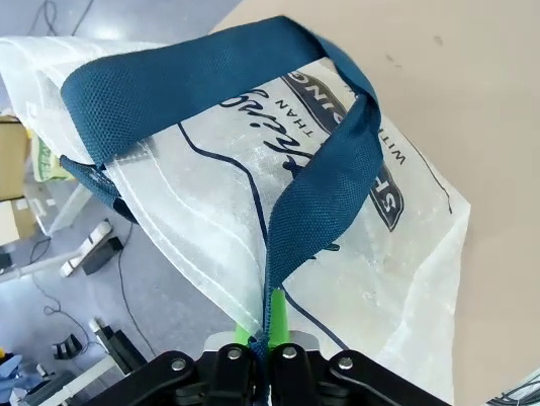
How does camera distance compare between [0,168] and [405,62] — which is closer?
[405,62]

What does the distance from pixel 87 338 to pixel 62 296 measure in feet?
0.838

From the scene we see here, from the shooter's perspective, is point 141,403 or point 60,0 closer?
point 141,403

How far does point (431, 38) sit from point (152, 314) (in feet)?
4.876

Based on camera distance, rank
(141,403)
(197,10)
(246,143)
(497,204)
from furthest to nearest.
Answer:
(197,10)
(497,204)
(246,143)
(141,403)

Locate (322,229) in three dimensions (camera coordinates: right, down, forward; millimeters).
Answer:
(24, 12, 165)

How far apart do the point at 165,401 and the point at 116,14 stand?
5.299 ft

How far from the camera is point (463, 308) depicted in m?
0.371

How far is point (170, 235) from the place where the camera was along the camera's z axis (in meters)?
0.125

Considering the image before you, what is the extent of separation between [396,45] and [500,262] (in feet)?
0.879

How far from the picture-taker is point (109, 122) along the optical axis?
0.124 metres

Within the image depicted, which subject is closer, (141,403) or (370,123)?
(141,403)

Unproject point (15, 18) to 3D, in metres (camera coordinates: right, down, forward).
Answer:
(-1.436, -1.043, 1.531)

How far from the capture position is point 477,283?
365 millimetres

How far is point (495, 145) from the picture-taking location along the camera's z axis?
1.121 feet

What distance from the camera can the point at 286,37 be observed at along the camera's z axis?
20.1 centimetres

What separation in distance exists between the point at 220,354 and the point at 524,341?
1.439 ft

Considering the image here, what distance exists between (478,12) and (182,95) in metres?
0.359

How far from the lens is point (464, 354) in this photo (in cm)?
37.9

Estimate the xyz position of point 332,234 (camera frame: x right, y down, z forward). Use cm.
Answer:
(2.9, 1.5, 16.9)

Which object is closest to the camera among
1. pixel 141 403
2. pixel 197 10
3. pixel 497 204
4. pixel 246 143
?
pixel 141 403

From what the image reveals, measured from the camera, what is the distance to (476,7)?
1.053ft

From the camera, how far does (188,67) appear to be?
0.505 ft
